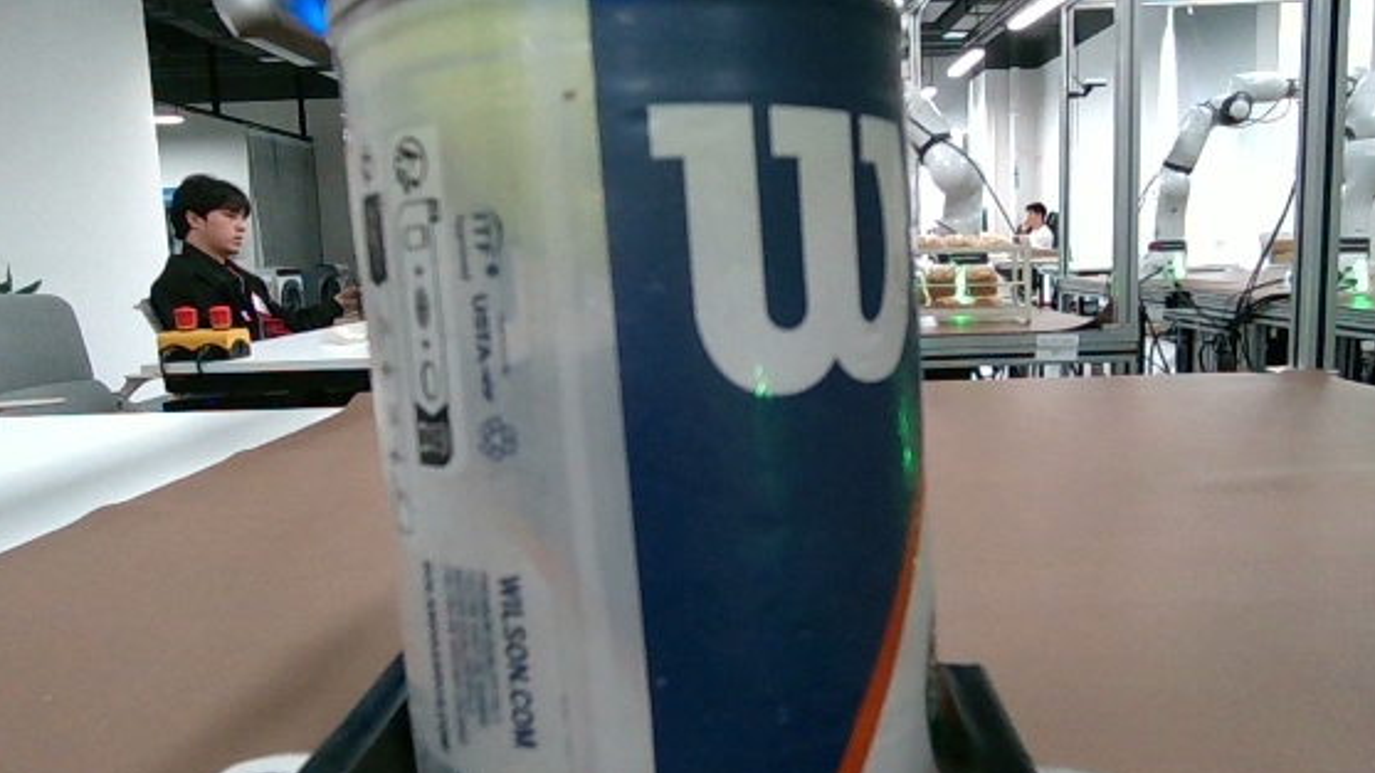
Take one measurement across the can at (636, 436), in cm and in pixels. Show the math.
Actual size ≈ 6.4 cm
Endpoints: (383, 452), (918, 420)
Size in the image = sqrt((918 - 383)^2 + (452 - 420)^2) = 536 px
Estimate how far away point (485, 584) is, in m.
0.105
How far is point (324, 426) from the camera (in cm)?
106.2
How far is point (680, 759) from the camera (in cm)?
10.3
